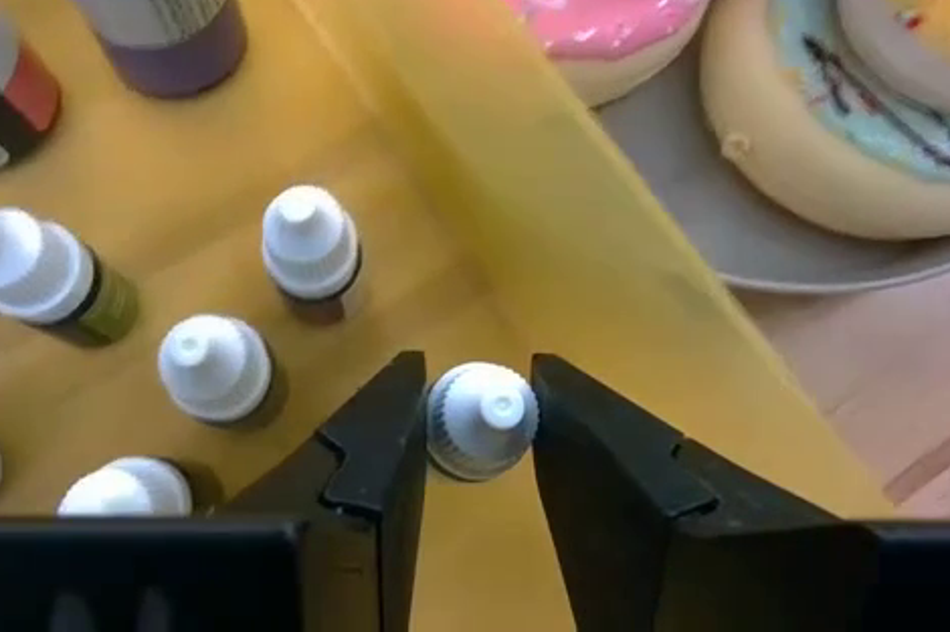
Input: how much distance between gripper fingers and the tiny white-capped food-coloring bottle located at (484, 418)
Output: That's about 0.02 m.
